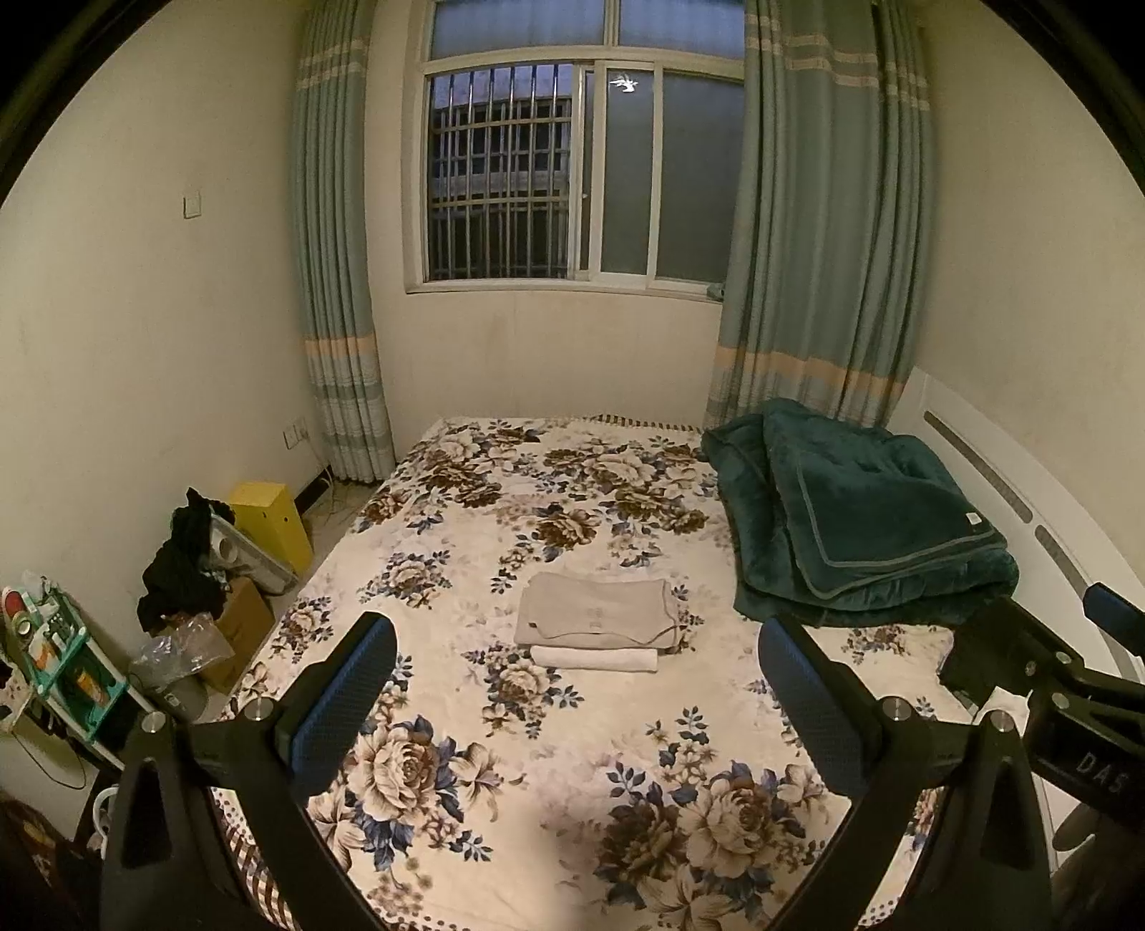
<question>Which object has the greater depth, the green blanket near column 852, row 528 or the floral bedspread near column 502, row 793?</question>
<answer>I'd go with the green blanket.</answer>
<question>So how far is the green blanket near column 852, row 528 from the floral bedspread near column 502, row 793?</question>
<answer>About 33.6 inches, straight-line.</answer>
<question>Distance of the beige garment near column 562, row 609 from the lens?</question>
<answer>I'd estimate 33.2 inches.</answer>
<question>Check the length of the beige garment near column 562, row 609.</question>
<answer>12.4 inches, roughly.</answer>
